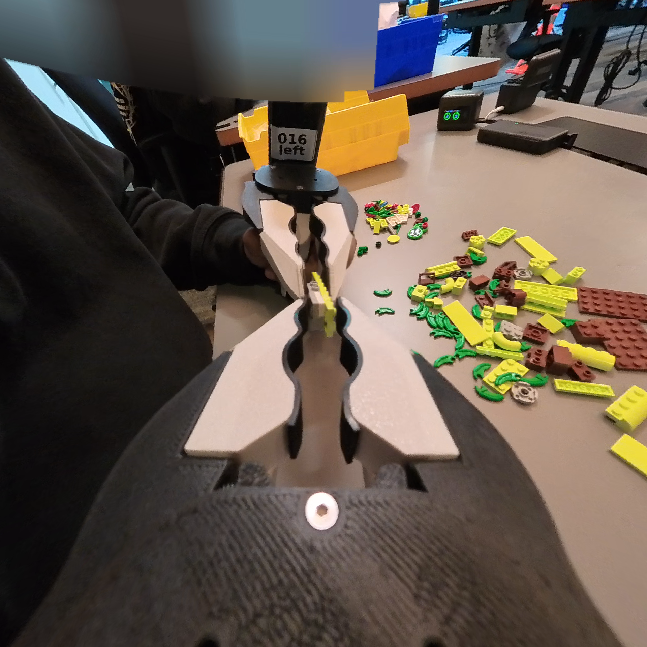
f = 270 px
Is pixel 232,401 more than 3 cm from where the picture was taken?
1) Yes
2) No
1
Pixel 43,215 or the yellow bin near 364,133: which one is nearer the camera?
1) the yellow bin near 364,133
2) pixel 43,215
2
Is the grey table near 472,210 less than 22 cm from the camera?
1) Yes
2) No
2
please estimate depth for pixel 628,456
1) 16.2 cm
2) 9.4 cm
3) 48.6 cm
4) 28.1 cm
1
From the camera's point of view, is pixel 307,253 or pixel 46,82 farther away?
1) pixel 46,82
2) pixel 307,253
1
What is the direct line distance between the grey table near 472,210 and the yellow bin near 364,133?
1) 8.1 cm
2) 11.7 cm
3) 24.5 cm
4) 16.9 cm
3
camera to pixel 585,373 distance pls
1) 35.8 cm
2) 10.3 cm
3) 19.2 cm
3
